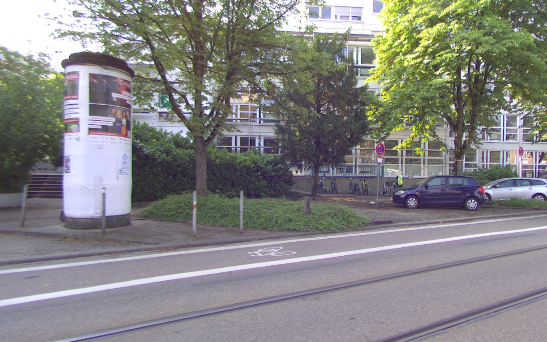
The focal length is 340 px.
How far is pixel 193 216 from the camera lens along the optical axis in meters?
10.6

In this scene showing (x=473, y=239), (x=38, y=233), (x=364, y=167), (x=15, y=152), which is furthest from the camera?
(x=364, y=167)

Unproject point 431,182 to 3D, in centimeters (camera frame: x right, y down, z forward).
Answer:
(736, 53, 1542)

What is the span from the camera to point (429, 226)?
9.67m

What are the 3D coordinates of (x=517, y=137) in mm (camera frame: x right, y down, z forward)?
(26793, -3568, 35848)

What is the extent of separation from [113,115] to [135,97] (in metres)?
0.78

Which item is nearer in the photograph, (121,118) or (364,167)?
(121,118)

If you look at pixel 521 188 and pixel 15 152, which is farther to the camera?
pixel 521 188

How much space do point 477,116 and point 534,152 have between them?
25296 millimetres

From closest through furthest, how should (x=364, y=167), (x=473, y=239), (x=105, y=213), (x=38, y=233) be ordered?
(x=473, y=239) < (x=38, y=233) < (x=105, y=213) < (x=364, y=167)

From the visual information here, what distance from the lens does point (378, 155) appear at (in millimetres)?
28053

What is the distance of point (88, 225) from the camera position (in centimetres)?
879

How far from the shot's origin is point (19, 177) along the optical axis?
12.4 metres

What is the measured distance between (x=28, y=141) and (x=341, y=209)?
1078 centimetres

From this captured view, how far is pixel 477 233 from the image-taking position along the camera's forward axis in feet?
26.8

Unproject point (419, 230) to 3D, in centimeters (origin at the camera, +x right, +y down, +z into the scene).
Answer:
(386, 151, 879)

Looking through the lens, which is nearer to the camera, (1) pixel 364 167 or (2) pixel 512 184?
(2) pixel 512 184

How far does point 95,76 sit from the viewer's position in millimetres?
12004

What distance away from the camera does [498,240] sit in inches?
287

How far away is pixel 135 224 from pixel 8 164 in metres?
6.71

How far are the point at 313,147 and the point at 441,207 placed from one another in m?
6.56

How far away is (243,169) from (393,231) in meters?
8.70

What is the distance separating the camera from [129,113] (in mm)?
9097
